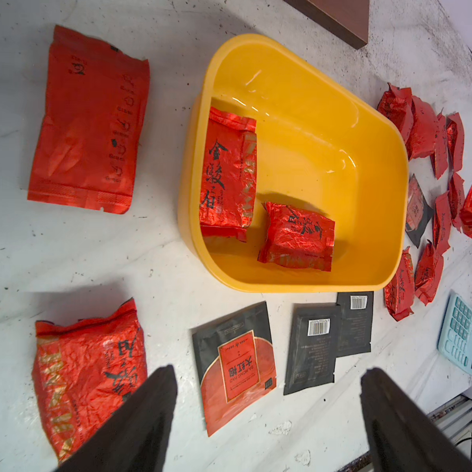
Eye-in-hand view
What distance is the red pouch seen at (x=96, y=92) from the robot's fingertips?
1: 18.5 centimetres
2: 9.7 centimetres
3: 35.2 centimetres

1: 18.5 centimetres

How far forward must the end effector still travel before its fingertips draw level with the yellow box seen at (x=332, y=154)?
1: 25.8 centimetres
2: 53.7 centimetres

1: 25.8 centimetres

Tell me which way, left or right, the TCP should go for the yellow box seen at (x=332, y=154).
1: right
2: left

1: right

